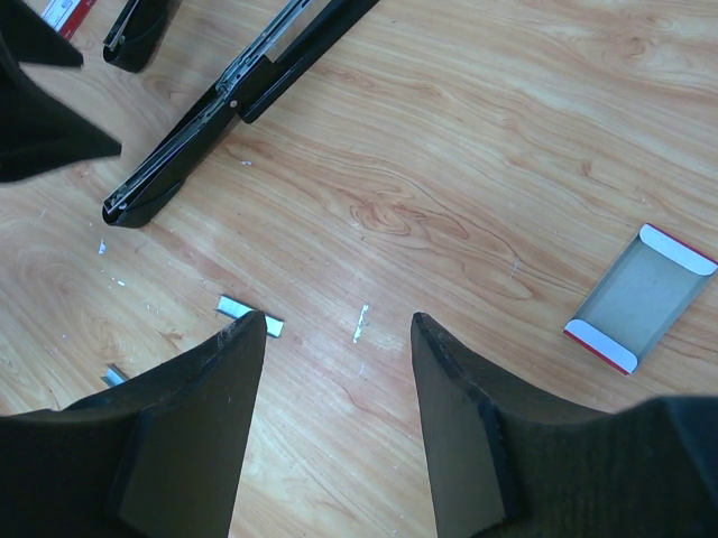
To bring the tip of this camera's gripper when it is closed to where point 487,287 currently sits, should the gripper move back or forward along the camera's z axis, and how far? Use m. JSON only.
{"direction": "forward", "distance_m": 0.115}

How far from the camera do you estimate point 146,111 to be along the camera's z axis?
15.26 inches

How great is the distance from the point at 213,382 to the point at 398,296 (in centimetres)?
19.6

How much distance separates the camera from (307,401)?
295 mm

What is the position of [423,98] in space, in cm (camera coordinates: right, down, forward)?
(4.6, -11.4, 29.5)

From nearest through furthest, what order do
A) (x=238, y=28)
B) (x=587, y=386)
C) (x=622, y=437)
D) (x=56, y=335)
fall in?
(x=622, y=437) → (x=587, y=386) → (x=238, y=28) → (x=56, y=335)

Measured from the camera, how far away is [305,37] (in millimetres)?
319

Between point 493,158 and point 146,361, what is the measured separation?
0.993 ft

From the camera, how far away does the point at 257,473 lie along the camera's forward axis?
302mm

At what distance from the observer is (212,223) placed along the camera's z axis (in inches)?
13.55

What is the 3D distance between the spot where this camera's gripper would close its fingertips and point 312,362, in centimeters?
15.8

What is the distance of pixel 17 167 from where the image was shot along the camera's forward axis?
25.7 centimetres

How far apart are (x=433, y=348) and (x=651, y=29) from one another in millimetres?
258

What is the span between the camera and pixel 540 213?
0.259 meters

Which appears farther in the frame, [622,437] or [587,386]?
[587,386]

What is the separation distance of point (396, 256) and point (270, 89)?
0.163 meters

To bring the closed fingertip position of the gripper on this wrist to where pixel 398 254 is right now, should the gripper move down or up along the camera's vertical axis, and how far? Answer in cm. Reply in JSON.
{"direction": "up", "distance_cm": 2.7}

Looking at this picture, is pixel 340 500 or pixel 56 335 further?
pixel 56 335

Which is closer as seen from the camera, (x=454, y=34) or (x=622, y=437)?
(x=622, y=437)

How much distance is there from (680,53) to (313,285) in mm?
258

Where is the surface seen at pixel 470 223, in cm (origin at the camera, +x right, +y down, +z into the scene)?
(7.2, -2.7, 27.3)

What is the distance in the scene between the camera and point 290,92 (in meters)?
0.335

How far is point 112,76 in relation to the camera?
1.344 feet

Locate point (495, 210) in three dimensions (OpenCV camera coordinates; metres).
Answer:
(0.086, -0.034, 0.268)

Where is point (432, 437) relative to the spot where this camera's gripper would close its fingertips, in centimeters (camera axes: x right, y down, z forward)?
(2.7, 2.6, -3.5)

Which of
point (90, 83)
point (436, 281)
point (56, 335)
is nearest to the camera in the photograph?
point (436, 281)

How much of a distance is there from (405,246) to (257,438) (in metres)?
0.170
